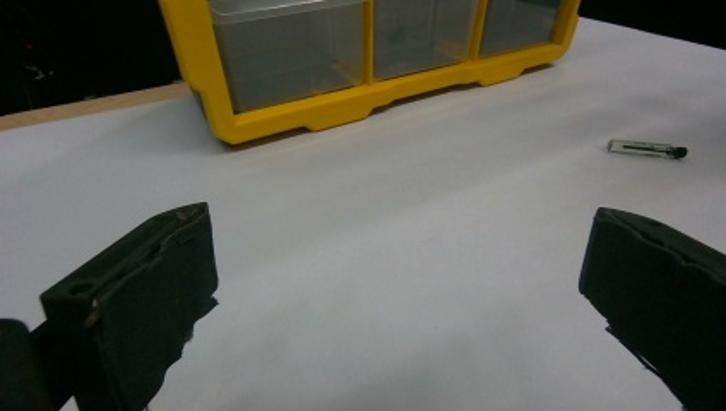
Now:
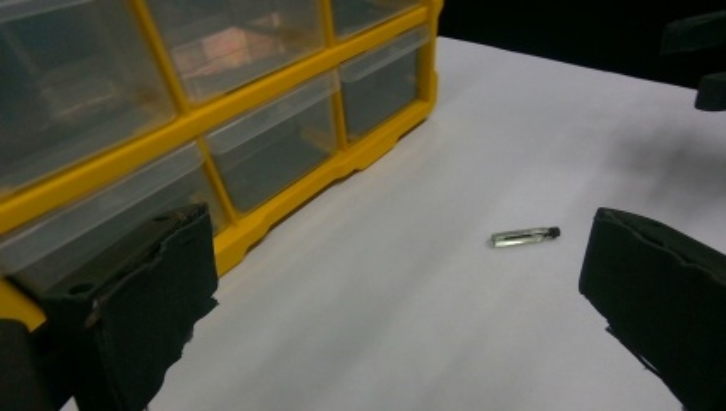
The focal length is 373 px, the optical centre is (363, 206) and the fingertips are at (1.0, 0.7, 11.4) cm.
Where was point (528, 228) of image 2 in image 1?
[652, 142]
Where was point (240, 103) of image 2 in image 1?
out of view
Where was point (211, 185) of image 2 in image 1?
[363, 32]
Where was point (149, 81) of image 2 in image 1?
out of view
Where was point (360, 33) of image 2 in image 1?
out of view
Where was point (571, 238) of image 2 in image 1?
[697, 160]
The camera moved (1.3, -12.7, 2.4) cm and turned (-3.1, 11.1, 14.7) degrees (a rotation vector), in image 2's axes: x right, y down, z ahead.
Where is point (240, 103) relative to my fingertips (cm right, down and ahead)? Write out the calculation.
Match in image 1: out of view, so can't triangulate
Depth ≈ 24.1 cm
Right of the camera = (x - centre x) × depth / focal length = (240 - 363) × 24.1 / 373 = -7.9 cm
Down from the camera = (y - centre y) × depth / focal length = (103 - 206) × 24.1 / 373 = -6.7 cm
Offset = (right, down, depth) - fingertips = (-7.9, -6.7, 24.1) - (1.0, 0.7, 11.4) = (-8.9, -7.4, 12.7) cm
Between the fingers? no
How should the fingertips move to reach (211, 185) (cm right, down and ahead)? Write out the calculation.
Match in image 1: (363, 32)
Lens distortion: small
With the camera's turn undone = (363, 32) rotated by (3.1, -11.1, -14.7) degrees = (240, 17)
Shift in y = 17 - 185 = -168 px
Pixels from centre = 17 - 206 = -189 px
Depth = (focal length × move down - pixels from centre × move ahead) / shift = (373 × (-12.7) - (-189) × 2.4) / (-168) = (-4737.1 - (-453.6)) / (-168) = -4283.5 / (-168) = 25.5 cm
Right of the camera = (x - centre x) × depth / focal length = (211 - 363) × 25.5 / 373 = -10.4 cm
Down from the camera = (y - centre y) × depth / focal length = (185 - 206) × 25.5 / 373 = -1.4 cm
Offset = (right, down, depth) - fingertips = (-10.4, -1.4, 25.5) - (1.0, 0.7, 11.4) = (-11.4, -2.1, 14.1) cm
Between the fingers? no
